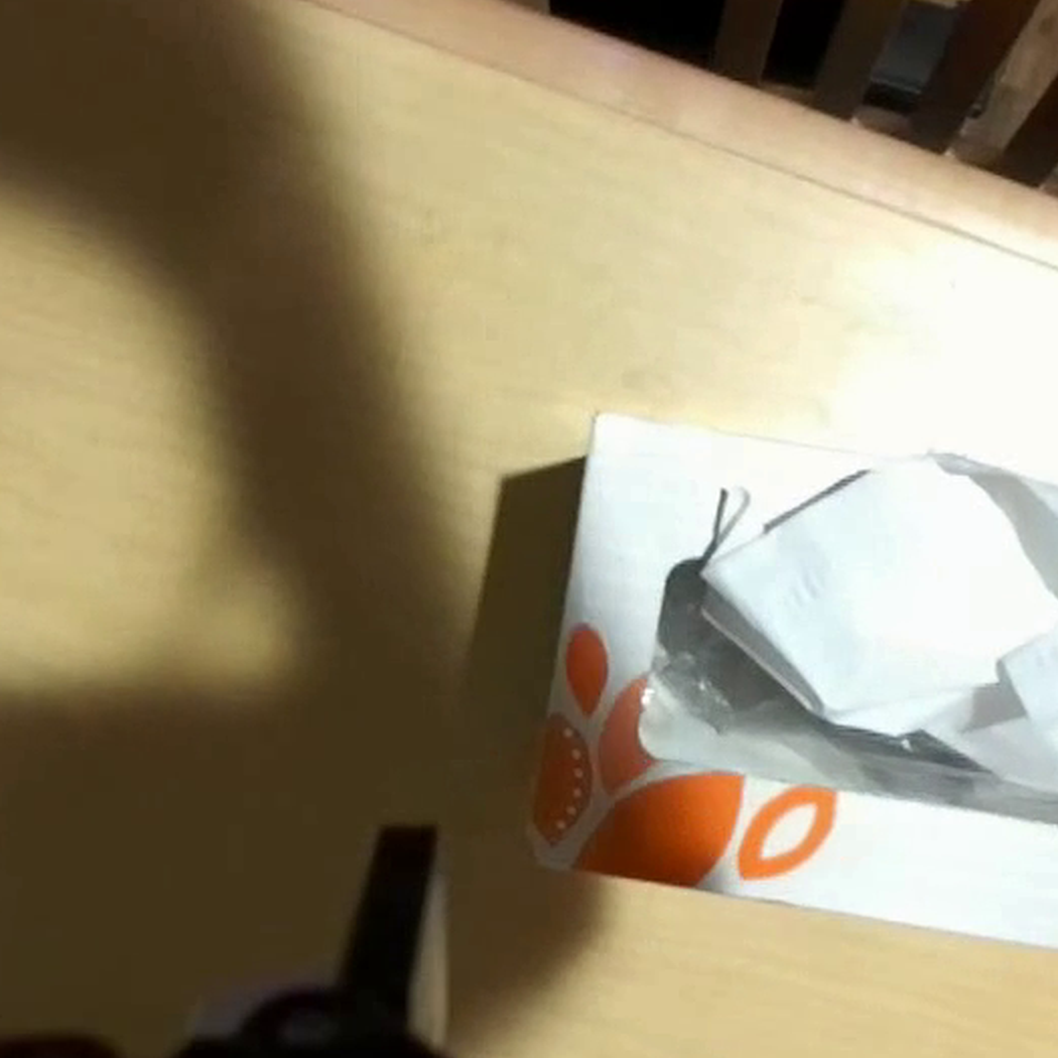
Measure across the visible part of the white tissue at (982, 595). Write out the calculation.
Real size ≈ 6.4 cm
Endpoints: (935, 737), (1021, 479)
Size in pixels = √((1021 - 935)² + (737 - 479)²) = 272 px
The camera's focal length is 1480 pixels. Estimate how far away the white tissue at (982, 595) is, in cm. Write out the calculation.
Distance from the camera = focal length × real size / size in pixels = 1480 × 6.4 / 272 = 34.8 cm
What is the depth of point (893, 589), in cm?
34.6
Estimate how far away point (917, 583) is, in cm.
34.4
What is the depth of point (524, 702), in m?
0.51
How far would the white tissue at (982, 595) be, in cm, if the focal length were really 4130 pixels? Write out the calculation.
Distance from the camera = focal length × real size / size in pixels = 4130 × 6.4 / 272 = 97.2 cm
